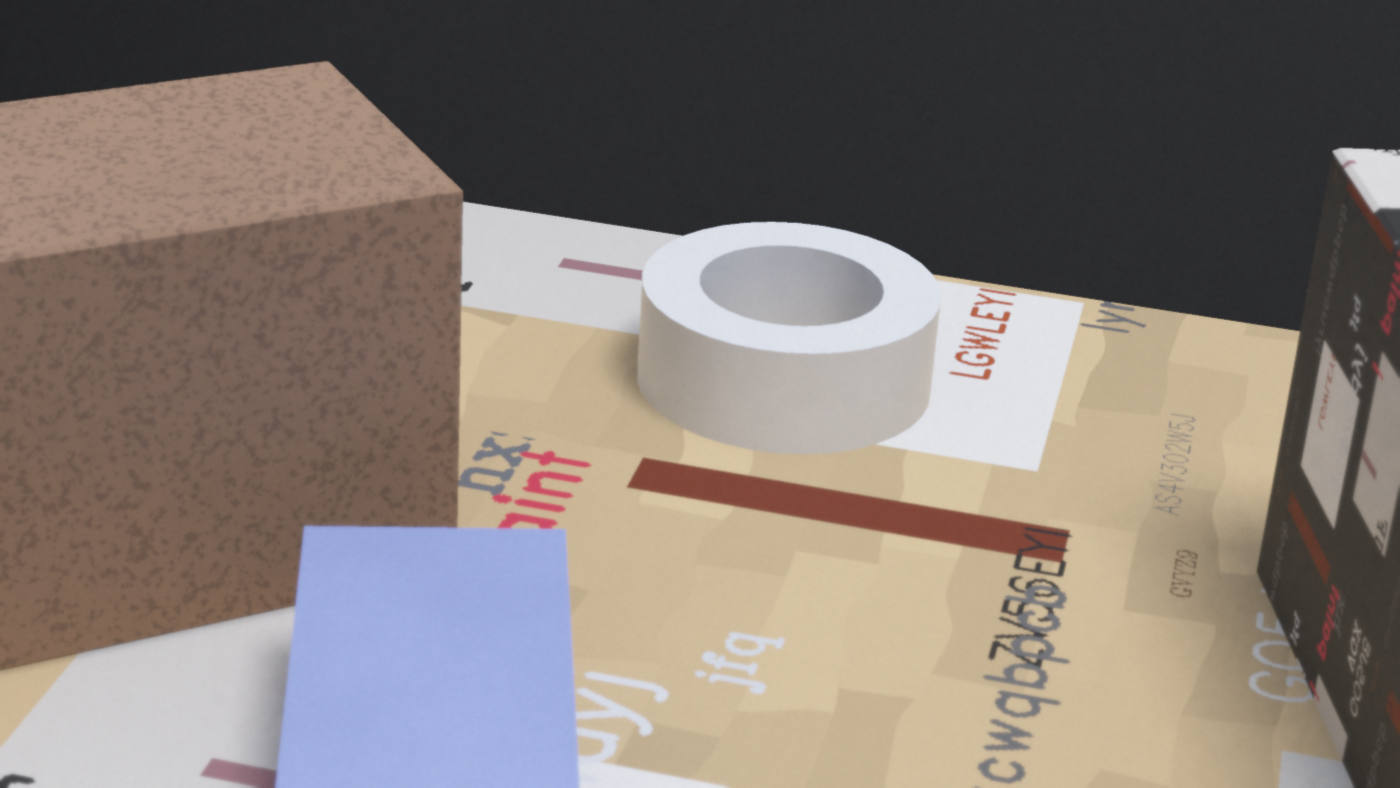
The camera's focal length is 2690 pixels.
Is the breadth of the roll of tape located at (785, 366) smaller than 10 cm? Answer: Yes.
How far away from the viewer does the roll of tape located at (785, 366) sit, in cm? Roughly is fine. Tell me briefly. Answer: Maybe 44 cm.
